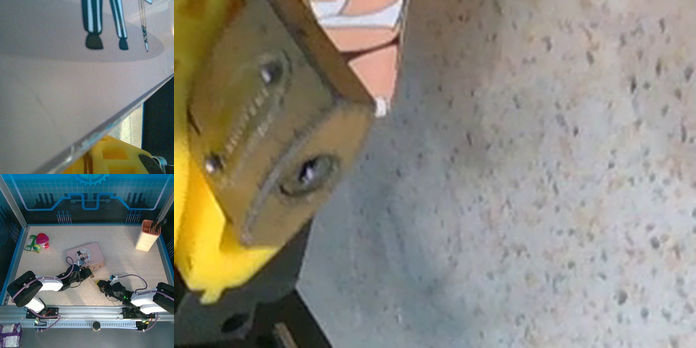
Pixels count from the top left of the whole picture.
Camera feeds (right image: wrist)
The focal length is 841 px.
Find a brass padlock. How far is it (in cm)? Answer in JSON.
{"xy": [277, 124], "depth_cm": 11.5}
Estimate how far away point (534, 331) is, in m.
0.227
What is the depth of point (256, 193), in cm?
11.7
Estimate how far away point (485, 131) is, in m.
0.234
